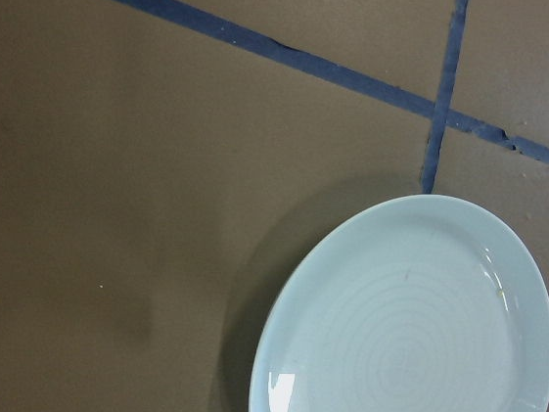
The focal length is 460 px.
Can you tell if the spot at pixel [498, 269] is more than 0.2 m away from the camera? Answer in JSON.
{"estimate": true}
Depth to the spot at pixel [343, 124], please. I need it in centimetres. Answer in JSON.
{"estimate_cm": 23.1}
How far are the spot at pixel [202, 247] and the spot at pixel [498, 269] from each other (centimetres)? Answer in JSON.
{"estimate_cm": 17.4}
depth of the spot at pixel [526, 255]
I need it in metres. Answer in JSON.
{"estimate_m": 0.255}
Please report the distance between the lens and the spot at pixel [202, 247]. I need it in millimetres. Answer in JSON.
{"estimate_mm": 206}
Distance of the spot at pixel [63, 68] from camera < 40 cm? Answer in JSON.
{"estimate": true}
